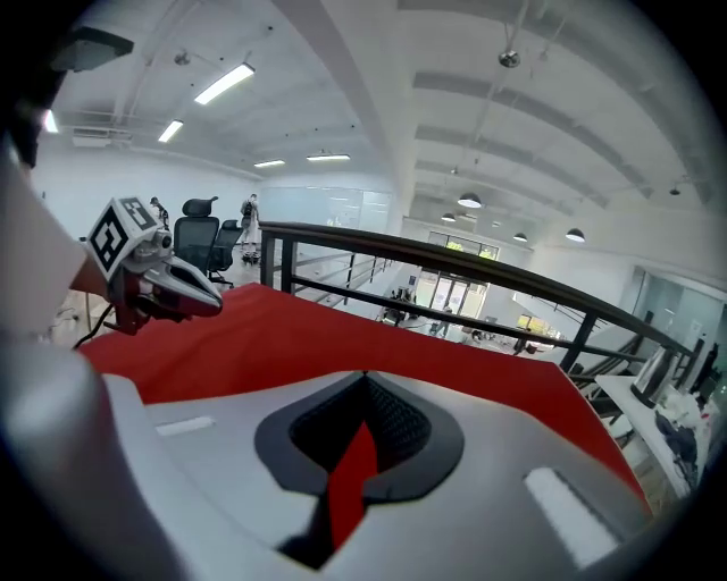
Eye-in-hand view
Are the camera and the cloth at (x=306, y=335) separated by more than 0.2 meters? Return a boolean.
True

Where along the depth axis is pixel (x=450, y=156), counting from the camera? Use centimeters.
358.5 centimeters

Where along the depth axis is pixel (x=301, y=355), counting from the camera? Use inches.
12.9 inches

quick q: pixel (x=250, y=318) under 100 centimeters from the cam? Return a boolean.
True

